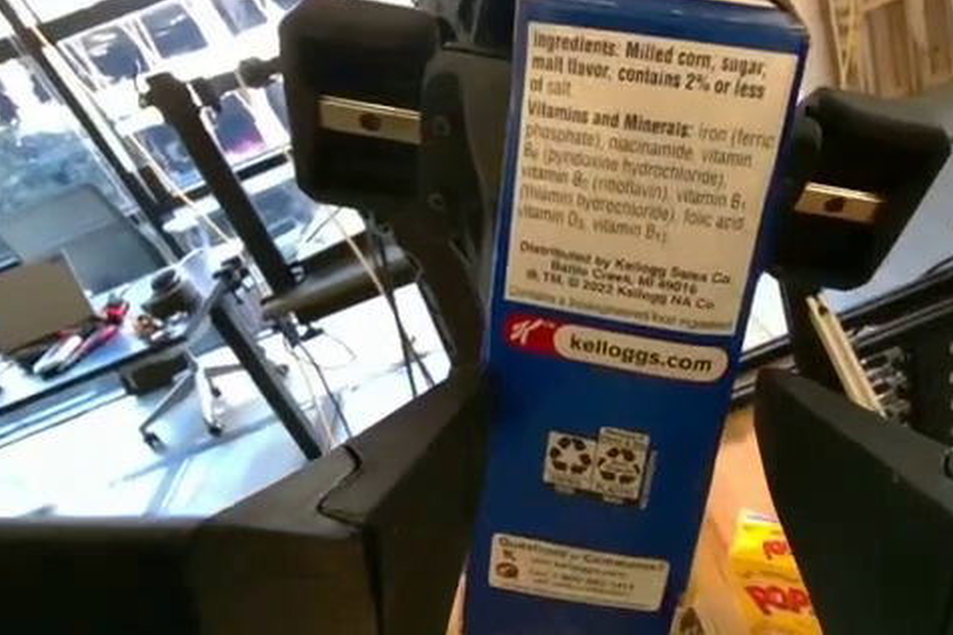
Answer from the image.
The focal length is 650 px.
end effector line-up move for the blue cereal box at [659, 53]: Right by 0.4 cm, then up by 5.4 cm
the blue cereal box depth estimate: 9.0 cm
